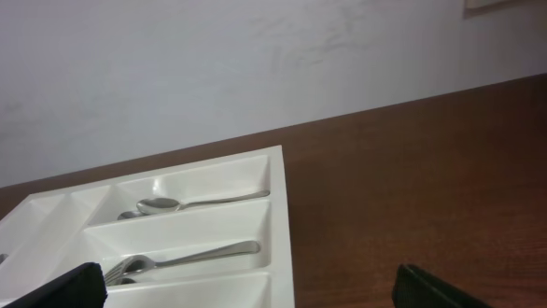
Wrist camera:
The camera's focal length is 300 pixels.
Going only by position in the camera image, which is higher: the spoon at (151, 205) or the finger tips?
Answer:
the spoon at (151, 205)
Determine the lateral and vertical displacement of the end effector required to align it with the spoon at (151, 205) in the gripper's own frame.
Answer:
14.3 cm to the left, 17.1 cm down
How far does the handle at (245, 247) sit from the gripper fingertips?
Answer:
about 26.6 cm
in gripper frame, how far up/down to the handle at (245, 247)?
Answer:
16.2 cm down
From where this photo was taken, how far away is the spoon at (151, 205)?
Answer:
about 45.5 cm
